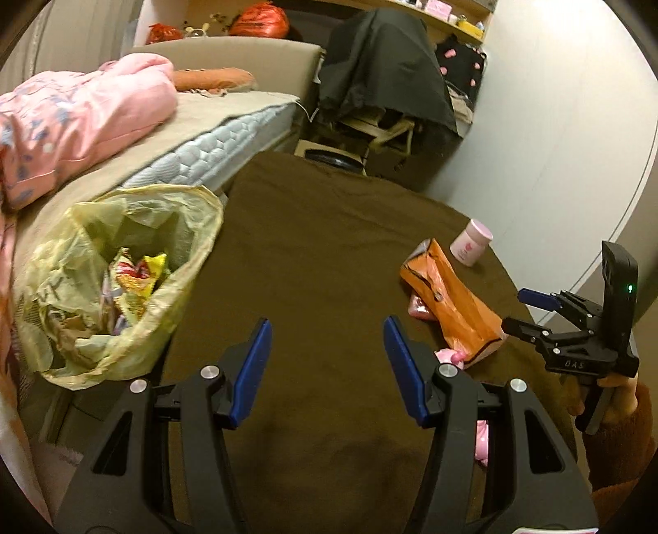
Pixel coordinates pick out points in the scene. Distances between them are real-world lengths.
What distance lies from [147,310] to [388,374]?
0.665 feet

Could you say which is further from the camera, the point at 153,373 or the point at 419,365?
the point at 153,373

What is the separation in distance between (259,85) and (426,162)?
3.731ft

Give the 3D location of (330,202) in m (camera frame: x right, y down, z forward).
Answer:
(0.005, -0.087, 0.360)

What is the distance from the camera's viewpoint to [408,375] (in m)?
0.079

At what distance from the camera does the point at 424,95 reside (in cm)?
84.7

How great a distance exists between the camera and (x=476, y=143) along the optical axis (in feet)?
3.512

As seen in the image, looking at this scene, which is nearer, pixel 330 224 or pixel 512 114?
pixel 330 224

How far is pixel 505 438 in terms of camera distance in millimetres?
46

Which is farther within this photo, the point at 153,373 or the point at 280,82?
the point at 280,82

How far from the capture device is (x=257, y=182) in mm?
339

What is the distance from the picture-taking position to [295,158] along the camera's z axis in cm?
41.2

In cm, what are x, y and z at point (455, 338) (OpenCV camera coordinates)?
(12.4, 7.2, 21.3)

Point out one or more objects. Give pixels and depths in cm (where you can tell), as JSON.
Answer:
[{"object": "pink quilt", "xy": [74, 119]}, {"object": "yellow trash bag", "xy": [119, 279], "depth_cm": 20.6}]

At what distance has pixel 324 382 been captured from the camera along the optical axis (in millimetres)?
174

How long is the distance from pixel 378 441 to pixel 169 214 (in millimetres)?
337

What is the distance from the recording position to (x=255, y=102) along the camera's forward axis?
78.4 centimetres

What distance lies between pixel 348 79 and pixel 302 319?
110.2 centimetres
